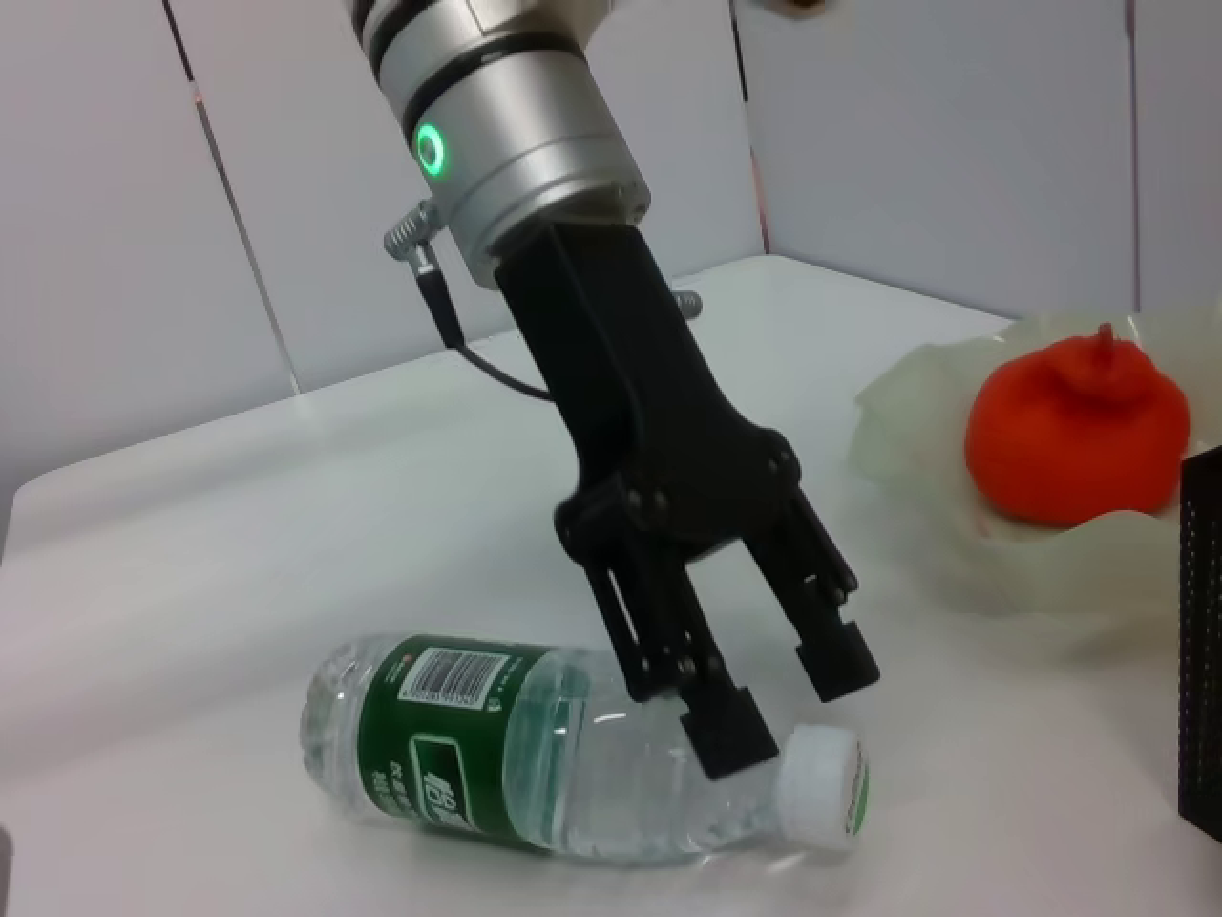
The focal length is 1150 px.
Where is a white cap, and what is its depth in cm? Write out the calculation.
Location: (827, 784)
Endpoints: (811, 845), (835, 727)
Apparent size = √((835 − 811)² + (845 − 727)²) = 120 px
True size ≈ 3.3 cm
Distance = focal length × true size / apparent size = 1150 × 3.3 / 120 = 31.6 cm
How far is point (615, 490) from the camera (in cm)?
29.4
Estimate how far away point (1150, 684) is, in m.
0.38
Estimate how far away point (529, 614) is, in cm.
50.7
